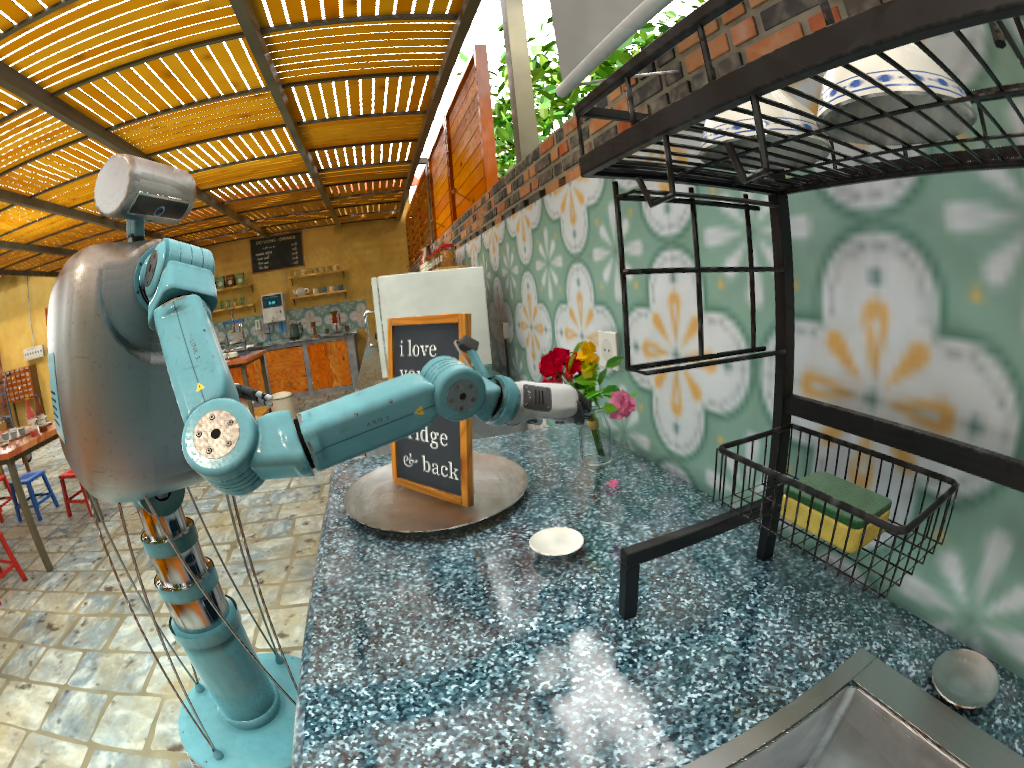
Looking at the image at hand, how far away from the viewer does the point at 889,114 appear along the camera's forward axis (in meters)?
0.16

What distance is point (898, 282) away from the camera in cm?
35.0

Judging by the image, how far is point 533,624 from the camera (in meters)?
0.47

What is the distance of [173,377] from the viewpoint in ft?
1.45

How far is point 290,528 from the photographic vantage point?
7.550 ft

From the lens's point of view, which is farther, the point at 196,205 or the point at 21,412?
the point at 21,412

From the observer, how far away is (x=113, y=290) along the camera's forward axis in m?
0.49

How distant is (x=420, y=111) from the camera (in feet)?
8.57

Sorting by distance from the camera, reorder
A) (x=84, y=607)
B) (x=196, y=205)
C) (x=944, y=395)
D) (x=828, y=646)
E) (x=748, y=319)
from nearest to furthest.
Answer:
(x=944, y=395)
(x=828, y=646)
(x=748, y=319)
(x=84, y=607)
(x=196, y=205)

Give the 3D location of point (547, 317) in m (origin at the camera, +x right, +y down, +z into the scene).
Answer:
(0.106, -0.198, 1.361)

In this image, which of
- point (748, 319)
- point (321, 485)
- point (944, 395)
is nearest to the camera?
point (944, 395)

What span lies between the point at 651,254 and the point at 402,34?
1.76m

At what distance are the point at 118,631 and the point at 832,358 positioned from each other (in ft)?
8.17

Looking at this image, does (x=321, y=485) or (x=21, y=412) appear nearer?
(x=321, y=485)

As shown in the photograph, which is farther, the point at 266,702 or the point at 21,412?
the point at 21,412

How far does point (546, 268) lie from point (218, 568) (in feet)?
6.85

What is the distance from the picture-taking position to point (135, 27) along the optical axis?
0.95 meters

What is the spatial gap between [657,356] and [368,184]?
14.477 ft

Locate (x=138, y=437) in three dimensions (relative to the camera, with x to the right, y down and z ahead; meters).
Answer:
(-0.560, 0.080, 0.529)

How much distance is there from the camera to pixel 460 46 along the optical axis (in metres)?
1.72

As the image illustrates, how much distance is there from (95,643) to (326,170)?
3805mm

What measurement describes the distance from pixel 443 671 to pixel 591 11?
903mm

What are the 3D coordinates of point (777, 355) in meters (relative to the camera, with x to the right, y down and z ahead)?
(0.304, -0.033, 0.467)
